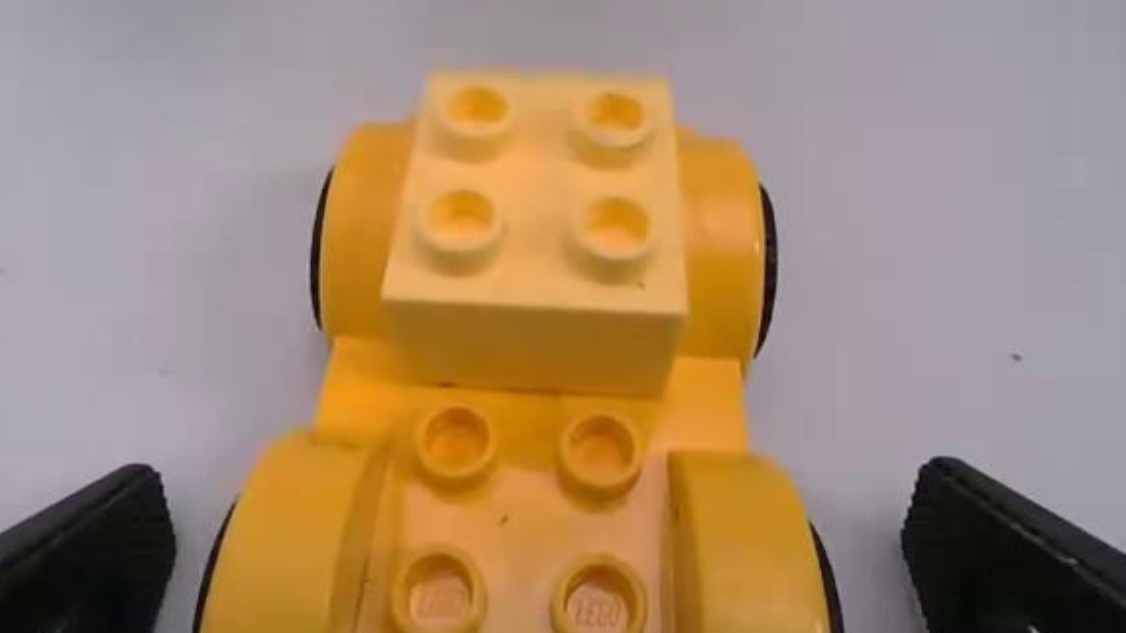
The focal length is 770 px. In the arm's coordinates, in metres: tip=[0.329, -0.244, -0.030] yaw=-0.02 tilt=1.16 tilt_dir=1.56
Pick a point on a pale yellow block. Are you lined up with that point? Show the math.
Pale yellow block: at (533, 341)
Going straight down, the gripper lands at: (541, 506)
Offset right in the picture ≈ 0.000 m
Offset up in the picture ≈ 0.011 m
Picture right, in the arm's axes = (cos(yaw), sin(yaw)) = (cos(-0.02), sin(-0.02)) = (1.000, -0.020)
Picture up, in the arm's axes = (-sin(yaw), cos(yaw)) = (0.020, 1.000)
Move = offset right × picture right + offset up × picture up = 0.000 × (1.000, -0.020) + 0.011 × (0.020, 1.000) = (0.000, 0.011) m
Target = tip + move = (0.329, -0.244) + (0.000, 0.011) = (0.329, -0.233) m
Length of the move = √(0.000² + 0.011²) = 0.011 m
Lined up (within 0.02 m)? 0.011 < 0.02, so yes
